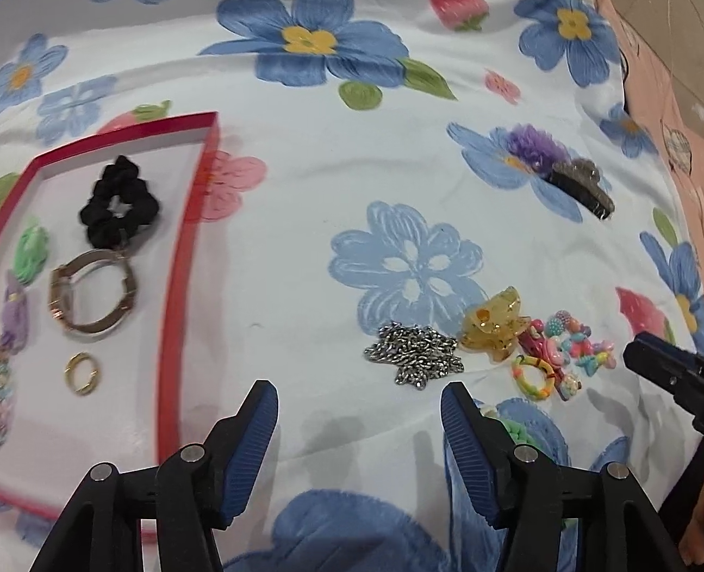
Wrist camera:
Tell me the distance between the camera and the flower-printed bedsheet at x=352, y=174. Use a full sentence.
Seen from the camera, the flower-printed bedsheet at x=352, y=174 lies at a depth of 24.7cm.
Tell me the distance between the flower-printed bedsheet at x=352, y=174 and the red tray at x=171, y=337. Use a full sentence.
The estimated distance from the red tray at x=171, y=337 to the flower-printed bedsheet at x=352, y=174 is 17.4cm.
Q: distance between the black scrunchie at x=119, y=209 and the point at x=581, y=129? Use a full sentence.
The vector from the black scrunchie at x=119, y=209 to the point at x=581, y=129 has a length of 67.4cm.
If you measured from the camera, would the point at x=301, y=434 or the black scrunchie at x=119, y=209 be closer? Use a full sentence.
Between the point at x=301, y=434 and the black scrunchie at x=119, y=209, the lens is nearest to the point at x=301, y=434.
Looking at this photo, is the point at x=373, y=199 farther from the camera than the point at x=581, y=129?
no
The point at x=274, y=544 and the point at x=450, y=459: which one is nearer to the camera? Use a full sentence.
Measured from the camera, the closer of the point at x=274, y=544 and the point at x=450, y=459 is the point at x=274, y=544.
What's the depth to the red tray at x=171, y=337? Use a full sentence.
The distance from the camera to the red tray at x=171, y=337 comes out to 14.3cm.
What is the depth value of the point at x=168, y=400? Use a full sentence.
The camera sees the point at x=168, y=400 at a depth of 12.6cm.
